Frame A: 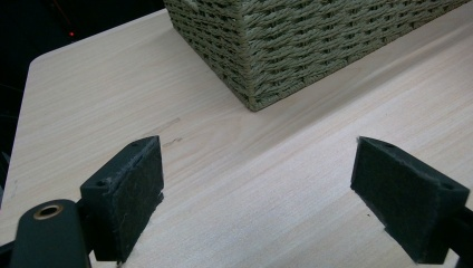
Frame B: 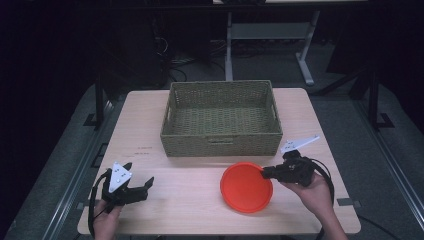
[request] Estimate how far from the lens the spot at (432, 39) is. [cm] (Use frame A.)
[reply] Around 25.7 cm.
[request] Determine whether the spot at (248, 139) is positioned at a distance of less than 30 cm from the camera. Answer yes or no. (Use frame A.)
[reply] Yes.
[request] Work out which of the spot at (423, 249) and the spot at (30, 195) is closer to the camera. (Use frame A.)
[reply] The spot at (423, 249).
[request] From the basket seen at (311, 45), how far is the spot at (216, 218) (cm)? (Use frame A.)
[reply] Around 16.6 cm.
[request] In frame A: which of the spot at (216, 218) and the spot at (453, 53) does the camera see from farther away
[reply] The spot at (453, 53).
